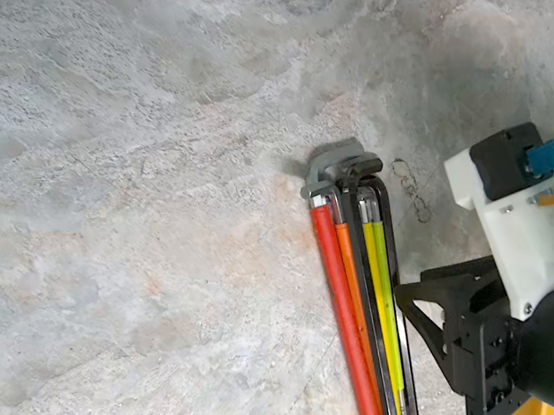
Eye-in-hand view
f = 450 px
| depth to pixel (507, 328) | 24.1 centimeters. |
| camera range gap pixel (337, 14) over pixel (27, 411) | 7.0 centimeters. |
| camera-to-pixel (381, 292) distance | 33.2 centimeters. |
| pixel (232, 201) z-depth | 30.8 centimeters. |
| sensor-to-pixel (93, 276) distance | 27.9 centimeters. |
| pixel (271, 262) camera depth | 31.7 centimeters. |
